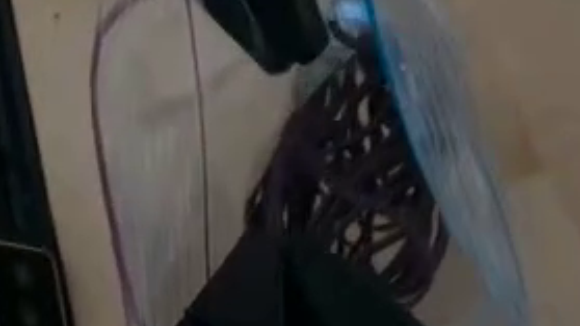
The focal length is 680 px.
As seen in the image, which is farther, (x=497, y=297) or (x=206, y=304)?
(x=497, y=297)

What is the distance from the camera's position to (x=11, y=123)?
0.330 m

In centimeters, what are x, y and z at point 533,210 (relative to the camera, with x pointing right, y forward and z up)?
(8.6, 25.4, -1.7)

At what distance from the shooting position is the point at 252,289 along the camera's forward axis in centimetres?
8.2

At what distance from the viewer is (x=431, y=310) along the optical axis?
25.2 centimetres

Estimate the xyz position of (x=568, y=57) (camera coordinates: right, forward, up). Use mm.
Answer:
(104, 266, 40)

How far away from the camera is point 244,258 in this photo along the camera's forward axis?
0.092 metres

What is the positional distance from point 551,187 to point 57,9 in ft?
0.818

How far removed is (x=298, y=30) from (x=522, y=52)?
0.563 ft

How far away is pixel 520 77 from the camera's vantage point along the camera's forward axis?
0.268 meters

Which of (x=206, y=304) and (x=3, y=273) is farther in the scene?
(x=3, y=273)

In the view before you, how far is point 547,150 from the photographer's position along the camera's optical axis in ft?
0.848

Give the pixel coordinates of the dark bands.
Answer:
(362, 196)

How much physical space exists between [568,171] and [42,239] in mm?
224

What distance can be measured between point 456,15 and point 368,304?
225 millimetres

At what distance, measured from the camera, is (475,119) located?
0.884ft

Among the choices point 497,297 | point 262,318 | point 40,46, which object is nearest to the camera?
point 262,318

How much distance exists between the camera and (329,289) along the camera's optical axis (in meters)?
0.083
